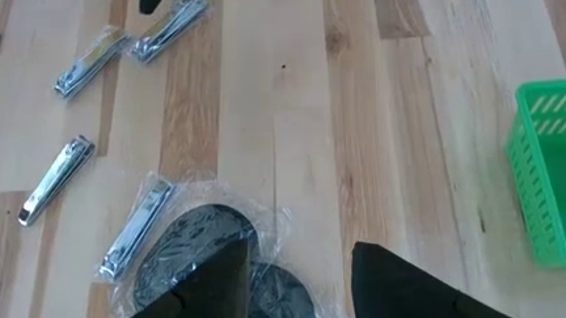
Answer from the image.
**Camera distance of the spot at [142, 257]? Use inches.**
Approx. 11.6 inches.

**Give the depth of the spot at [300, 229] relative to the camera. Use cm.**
Approx. 29.6 centimeters.

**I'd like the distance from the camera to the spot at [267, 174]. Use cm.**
Approx. 31.5 centimeters.

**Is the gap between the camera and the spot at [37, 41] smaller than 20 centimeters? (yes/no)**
No.

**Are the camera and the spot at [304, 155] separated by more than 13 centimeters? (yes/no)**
Yes.

